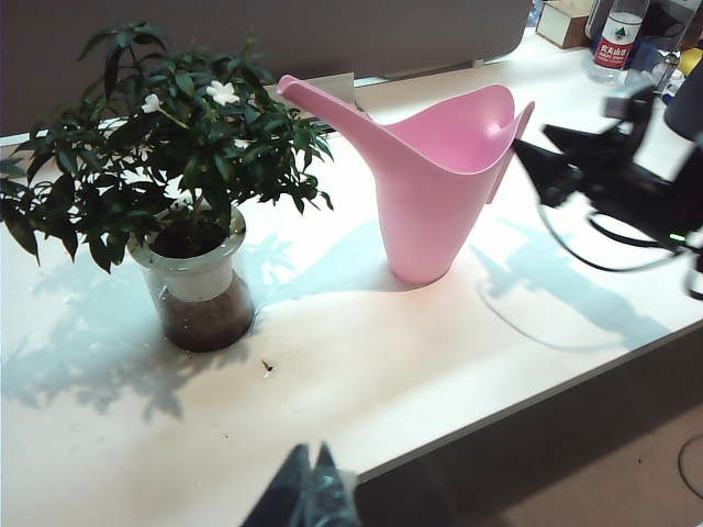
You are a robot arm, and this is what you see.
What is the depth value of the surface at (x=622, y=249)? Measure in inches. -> 27.9 inches.
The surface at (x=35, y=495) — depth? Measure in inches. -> 17.3 inches.
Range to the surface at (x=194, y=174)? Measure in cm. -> 35.0 centimeters.
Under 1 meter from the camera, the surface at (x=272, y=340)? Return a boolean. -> True
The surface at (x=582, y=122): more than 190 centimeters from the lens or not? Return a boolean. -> False
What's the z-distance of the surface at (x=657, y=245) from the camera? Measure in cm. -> 51.4 centimeters.
